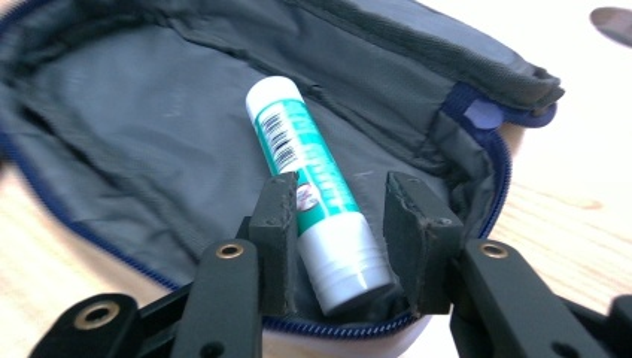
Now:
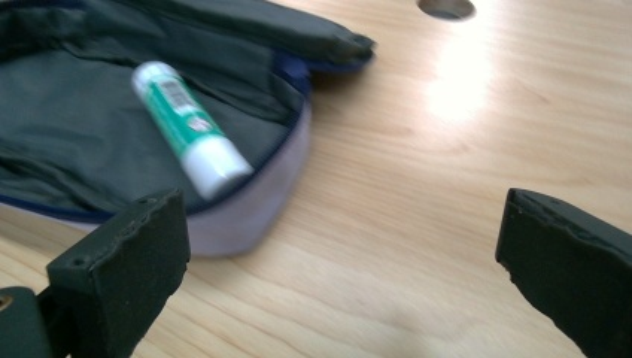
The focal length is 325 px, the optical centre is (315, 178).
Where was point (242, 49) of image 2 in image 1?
[406, 73]
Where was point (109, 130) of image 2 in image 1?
[219, 145]
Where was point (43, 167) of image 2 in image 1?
[143, 185]
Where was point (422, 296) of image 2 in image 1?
out of view
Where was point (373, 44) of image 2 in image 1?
[559, 81]
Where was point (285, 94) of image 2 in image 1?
[451, 141]
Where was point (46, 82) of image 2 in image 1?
[150, 67]
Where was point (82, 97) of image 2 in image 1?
[188, 93]
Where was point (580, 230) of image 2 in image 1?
on the gripper
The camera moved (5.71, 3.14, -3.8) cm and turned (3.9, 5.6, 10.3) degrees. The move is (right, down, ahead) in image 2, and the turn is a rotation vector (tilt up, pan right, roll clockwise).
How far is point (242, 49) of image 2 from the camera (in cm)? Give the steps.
Match in image 1: (406, 73)
Lens distortion: small
With the camera's turn undone = (406, 73) rotated by (-3.9, -5.6, -10.3) degrees = (354, 87)
Parallax in x = 354 - 242 = 112 px
Pixels from centre = 354 - 315 = 39 px
Depth = (focal length × move right - pixels from centre × move ahead) / parallax = (325 × 5.71 - 39 × (-3.8)) / 112 = (1855.75 - (-148.2)) / 112 = 2003.95 / 112 = 17.9 cm
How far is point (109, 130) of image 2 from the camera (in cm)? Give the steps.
Match in image 1: (219, 145)
Lens distortion: small
With the camera's turn undone = (219, 145) rotated by (-3.9, -5.6, -10.3) degrees = (181, 188)
Parallax in x = 181 - 109 = 72 px
Pixels from centre = 181 - 315 = -134 px
Depth = (focal length × move right - pixels from centre × move ahead) / parallax = (325 × 5.71 - (-134) × (-3.8)) / 72 = (1855.75 - 509.2) / 72 = 1346.55 / 72 = 18.7 cm
